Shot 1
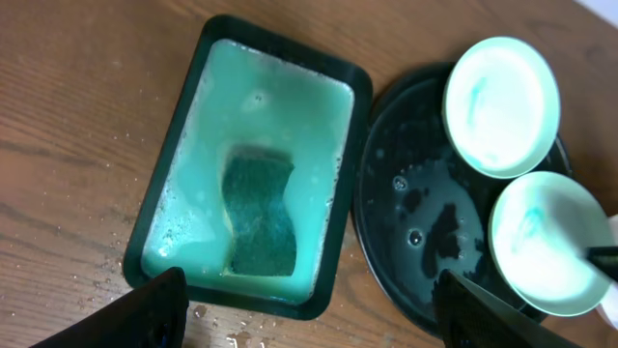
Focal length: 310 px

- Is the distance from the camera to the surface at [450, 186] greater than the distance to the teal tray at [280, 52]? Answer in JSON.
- {"estimate": true}
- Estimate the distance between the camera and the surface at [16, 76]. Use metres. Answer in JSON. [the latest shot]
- {"estimate_m": 0.282}
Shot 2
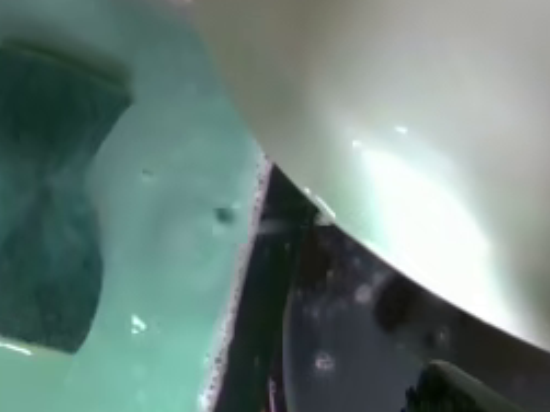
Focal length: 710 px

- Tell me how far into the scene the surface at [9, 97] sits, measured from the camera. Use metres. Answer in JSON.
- {"estimate_m": 0.287}
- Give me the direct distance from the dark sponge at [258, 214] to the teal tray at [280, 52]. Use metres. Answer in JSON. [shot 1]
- {"estimate_m": 0.177}
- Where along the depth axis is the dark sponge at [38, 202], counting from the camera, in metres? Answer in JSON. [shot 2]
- {"estimate_m": 0.291}
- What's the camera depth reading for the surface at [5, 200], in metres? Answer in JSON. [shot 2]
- {"estimate_m": 0.285}
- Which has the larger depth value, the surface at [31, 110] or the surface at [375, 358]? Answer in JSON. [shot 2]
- {"estimate": "surface at [375, 358]"}
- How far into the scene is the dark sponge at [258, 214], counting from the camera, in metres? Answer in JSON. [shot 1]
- {"estimate_m": 0.308}
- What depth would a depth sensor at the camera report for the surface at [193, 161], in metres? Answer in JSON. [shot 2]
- {"estimate_m": 0.323}
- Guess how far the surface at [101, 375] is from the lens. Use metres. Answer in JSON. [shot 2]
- {"estimate_m": 0.301}
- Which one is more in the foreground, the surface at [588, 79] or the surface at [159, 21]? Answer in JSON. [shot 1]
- {"estimate": "surface at [159, 21]"}
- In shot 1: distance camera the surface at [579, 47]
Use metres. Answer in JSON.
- {"estimate_m": 0.528}
